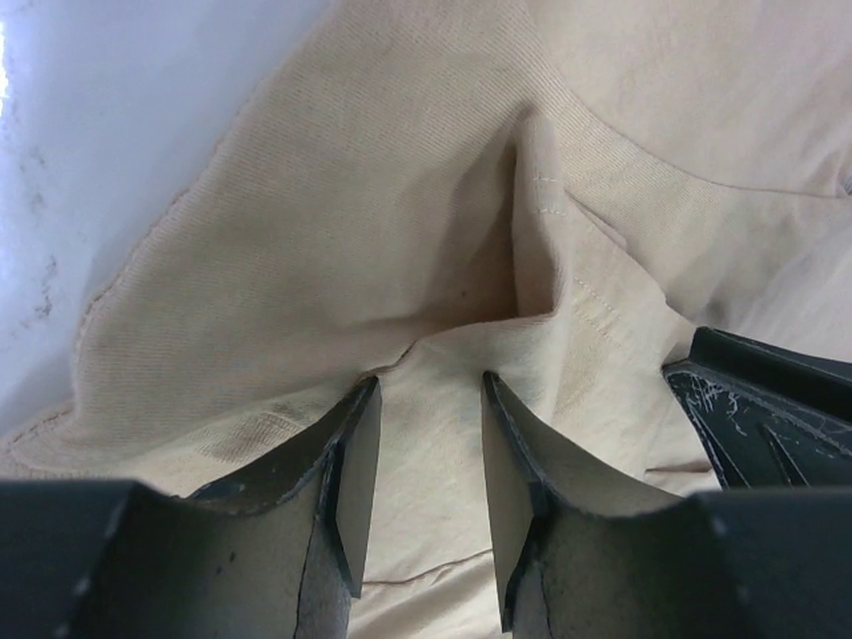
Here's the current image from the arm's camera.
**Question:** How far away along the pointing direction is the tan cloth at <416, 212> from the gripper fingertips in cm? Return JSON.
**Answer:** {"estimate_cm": 2.0}

